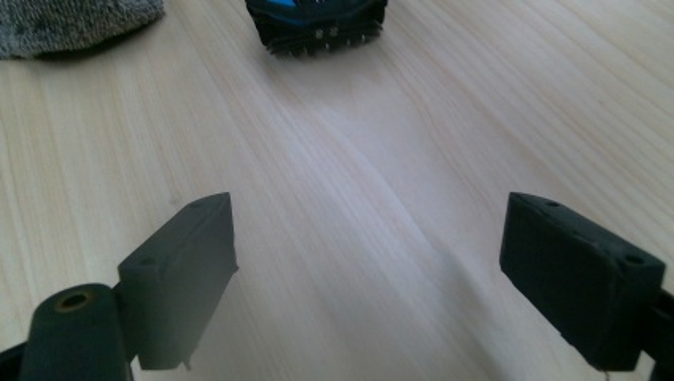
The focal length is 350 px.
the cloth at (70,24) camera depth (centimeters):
16.7
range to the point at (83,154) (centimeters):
16.4
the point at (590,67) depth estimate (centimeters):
16.4
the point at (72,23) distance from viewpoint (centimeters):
16.7
